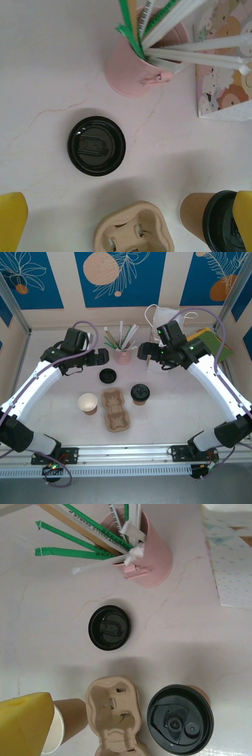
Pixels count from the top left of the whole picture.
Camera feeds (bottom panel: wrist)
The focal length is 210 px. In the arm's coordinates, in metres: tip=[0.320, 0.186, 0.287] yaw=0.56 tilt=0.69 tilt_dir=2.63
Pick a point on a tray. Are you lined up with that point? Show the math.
Tray: at (114, 717)
Where the gripper would land, going straight down: (213, 668)
Error right in the image ≈ -0.187 m
Error up in the image ≈ -0.095 m
Image right, in the arm's axes = (cos(yaw), sin(yaw)) = (cos(0.56), sin(0.56)) = (0.847, 0.531)
Image up, in the arm's axes = (-sin(yaw), cos(yaw)) = (-0.531, 0.847)
Move = error right * image right + error up * image up = -0.187 * (0.847, 0.531) + (-0.095) * (-0.531, 0.847) = (-0.108, -0.180) m
New position = tip + move = (0.320, 0.186) + (-0.108, -0.180) = (0.212, 0.006) m
Distance to move = sqrt((-0.108)^2 + (-0.180)^2) = 0.210 m
Lined up (within 0.02 m)? 0.210 >= 0.02, so no
